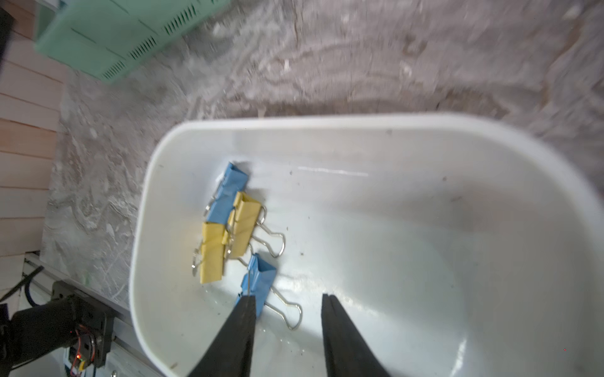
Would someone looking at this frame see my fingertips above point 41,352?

Yes.

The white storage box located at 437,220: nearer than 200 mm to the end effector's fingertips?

Yes.

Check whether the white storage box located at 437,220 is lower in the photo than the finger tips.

No.

